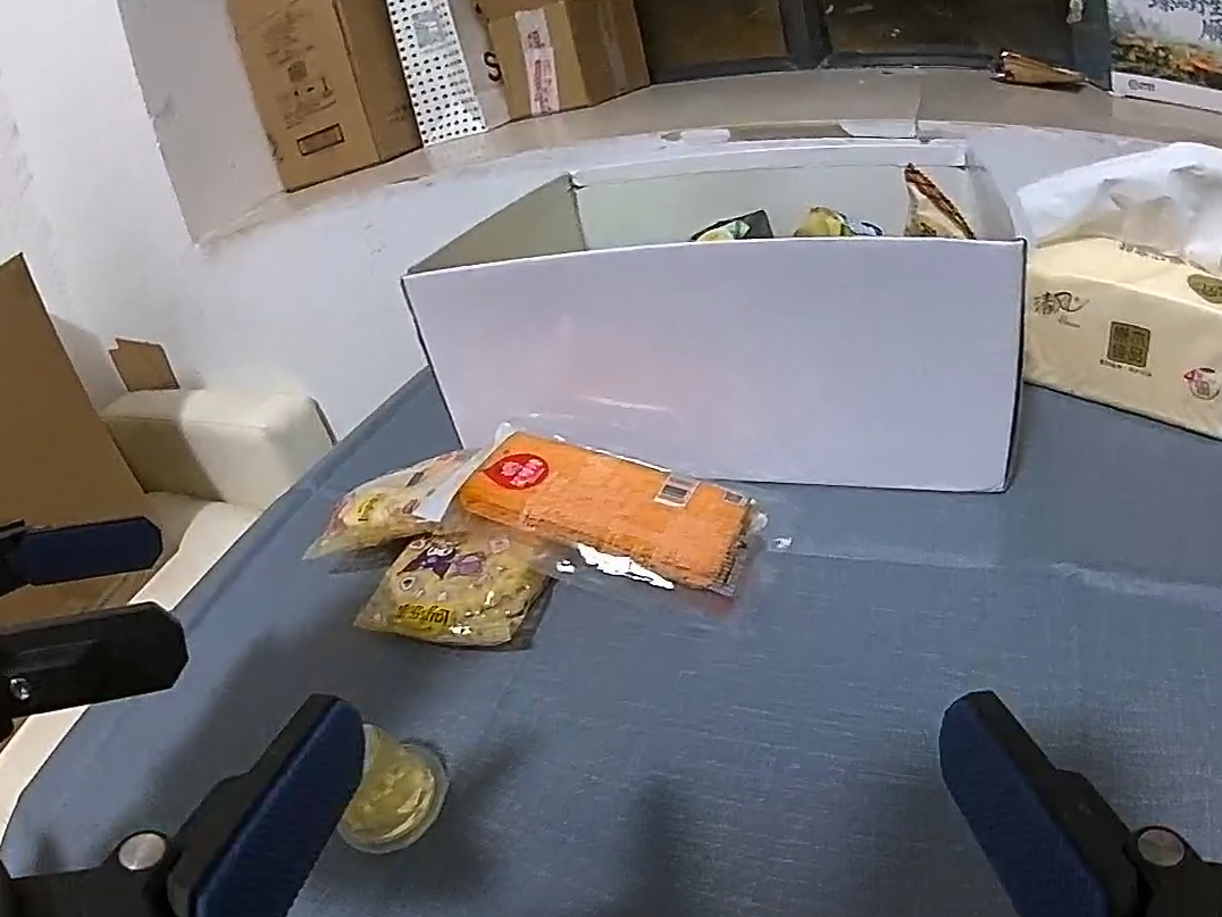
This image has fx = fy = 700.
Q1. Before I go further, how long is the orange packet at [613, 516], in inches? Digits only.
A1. 4.9

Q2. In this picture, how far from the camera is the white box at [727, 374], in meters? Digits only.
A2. 0.299

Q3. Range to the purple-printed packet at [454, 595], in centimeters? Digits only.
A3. 28.1

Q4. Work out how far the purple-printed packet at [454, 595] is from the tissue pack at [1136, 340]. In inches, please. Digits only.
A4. 13.9

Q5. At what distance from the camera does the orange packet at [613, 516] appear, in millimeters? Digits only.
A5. 291

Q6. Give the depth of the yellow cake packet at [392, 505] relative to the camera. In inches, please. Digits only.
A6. 12.3

